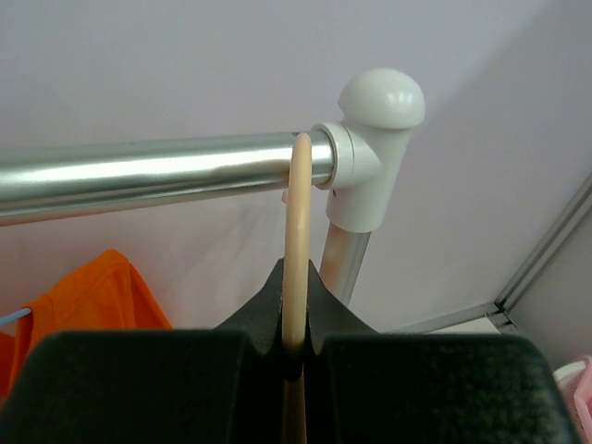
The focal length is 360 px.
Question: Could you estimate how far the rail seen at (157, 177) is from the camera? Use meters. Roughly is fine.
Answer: roughly 0.10 meters

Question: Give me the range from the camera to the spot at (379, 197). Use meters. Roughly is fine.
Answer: roughly 0.14 meters

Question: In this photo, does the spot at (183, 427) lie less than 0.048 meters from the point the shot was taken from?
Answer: yep

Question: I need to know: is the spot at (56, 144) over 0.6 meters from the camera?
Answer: nope

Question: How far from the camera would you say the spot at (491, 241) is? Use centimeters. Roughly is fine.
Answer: roughly 63 centimeters

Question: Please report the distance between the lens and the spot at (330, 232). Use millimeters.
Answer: roughly 163 millimeters

